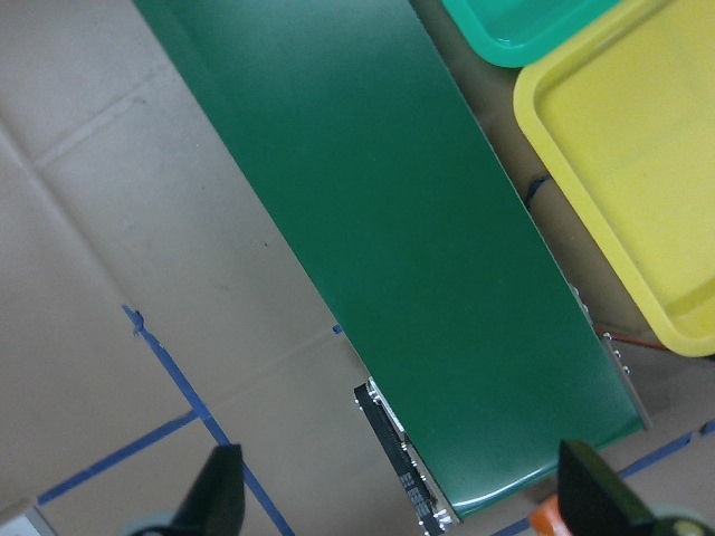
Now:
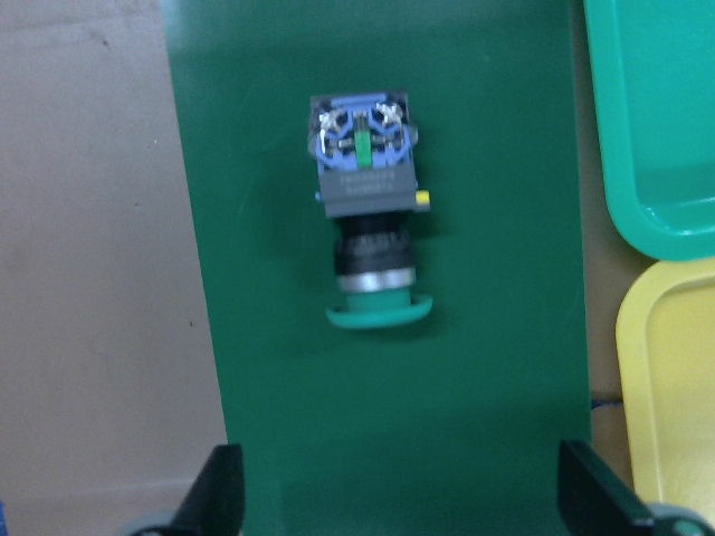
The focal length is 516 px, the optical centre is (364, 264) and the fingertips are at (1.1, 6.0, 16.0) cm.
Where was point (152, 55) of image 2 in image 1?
[174, 94]
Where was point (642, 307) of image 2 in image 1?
[528, 107]
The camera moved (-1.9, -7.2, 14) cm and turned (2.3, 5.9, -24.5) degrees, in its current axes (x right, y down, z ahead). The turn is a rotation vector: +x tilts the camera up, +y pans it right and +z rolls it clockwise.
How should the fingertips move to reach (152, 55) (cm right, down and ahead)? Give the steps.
In image 1: (174, 94)
Lens distortion: small
Without the rotation = (174, 94) rotated by (-2.3, -5.9, 24.5) degrees = (203, 35)
Shift in x = 203 - 152 = 51 px
Pixels from centre = 203 - 364 = -161 px
Depth = (focal length · move right - pixels from centre · move ahead) / shift = (516 · (-1.9) - (-161) · 14) / 51 = (-980.4 - (-2254)) / 51 = 1273.6 / 51 = 25.0 cm
Right of the camera = (x - centre x) · depth / focal length = (152 - 364) · 25.0 / 516 = -10.3 cm
Down from the camera = (y - centre y) · depth / focal length = (55 - 264) · 25.0 / 516 = -10.1 cm
From the fingertips = (right, down, depth) - fingertips = (-10.3, -10.1, 25.0) - (1.1, 6.0, 16.0) = (-11.4, -16.1, 9.0) cm
Between the fingers? no
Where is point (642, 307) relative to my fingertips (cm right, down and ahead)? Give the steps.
In image 1: (528, 107)
Lens distortion: small
Without the rotation = (528, 107) rotated by (-2.3, -5.9, 24.5) degrees = (515, 201)
Shift in x = 515 - 642 = -127 px
Pixels from centre = 515 - 364 = 151 px
Depth = (focal length · move right - pixels from centre · move ahead) / shift = (516 · (-1.9) - 151 · 14) / (-127) = (-980.4 - 2114) / (-127) = -3094.4 / (-127) = 24.4 cm
Right of the camera = (x - centre x) · depth / focal length = (642 - 364) · 24.4 / 516 = 13.1 cm
Down from the camera = (y - centre y) · depth / focal length = (307 - 264) · 24.4 / 516 = 2.0 cm
From the fingertips = (right, down, depth) - fingertips = (13.1, 2.0, 24.4) - (1.1, 6.0, 16.0) = (12.0, -4.0, 8.4) cm
Between the fingers? no
